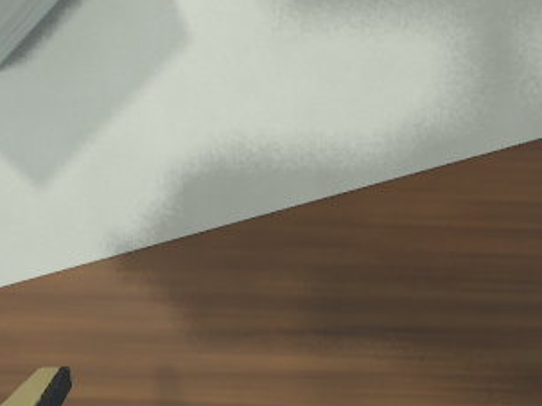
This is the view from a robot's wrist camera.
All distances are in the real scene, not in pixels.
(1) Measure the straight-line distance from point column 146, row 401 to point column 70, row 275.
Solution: 43 mm
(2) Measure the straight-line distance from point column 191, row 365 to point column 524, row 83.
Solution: 112 mm
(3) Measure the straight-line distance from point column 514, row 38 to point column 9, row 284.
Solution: 138 mm
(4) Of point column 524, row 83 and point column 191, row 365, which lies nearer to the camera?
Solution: point column 524, row 83
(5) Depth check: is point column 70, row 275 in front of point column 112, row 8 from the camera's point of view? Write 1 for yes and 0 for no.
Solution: 0
